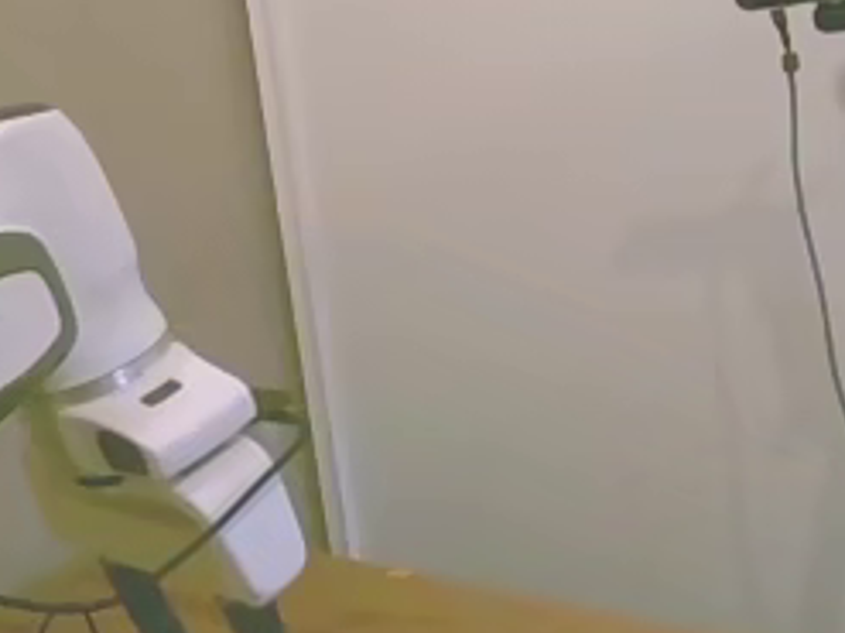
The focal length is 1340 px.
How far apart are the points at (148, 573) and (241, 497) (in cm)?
15.6
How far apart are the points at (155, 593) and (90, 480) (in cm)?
11.5
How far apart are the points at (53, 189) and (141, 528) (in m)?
0.19
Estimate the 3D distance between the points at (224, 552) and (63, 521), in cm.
16.3
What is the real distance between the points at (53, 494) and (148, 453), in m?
0.16
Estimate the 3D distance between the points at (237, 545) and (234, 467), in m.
0.04
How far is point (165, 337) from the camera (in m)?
0.68
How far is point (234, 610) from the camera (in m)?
0.69
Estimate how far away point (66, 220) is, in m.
0.62
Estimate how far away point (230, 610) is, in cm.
69.8
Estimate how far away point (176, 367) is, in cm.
66.9
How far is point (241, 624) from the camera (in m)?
0.70
